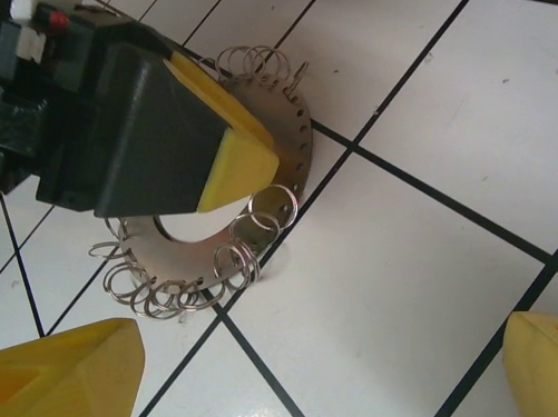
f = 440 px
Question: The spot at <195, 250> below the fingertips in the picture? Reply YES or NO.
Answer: NO

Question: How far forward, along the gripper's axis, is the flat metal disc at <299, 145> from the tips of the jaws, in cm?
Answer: 14.2 cm

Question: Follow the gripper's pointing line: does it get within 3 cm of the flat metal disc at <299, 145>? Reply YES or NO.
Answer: YES

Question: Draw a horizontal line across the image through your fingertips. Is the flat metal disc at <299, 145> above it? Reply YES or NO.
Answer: YES

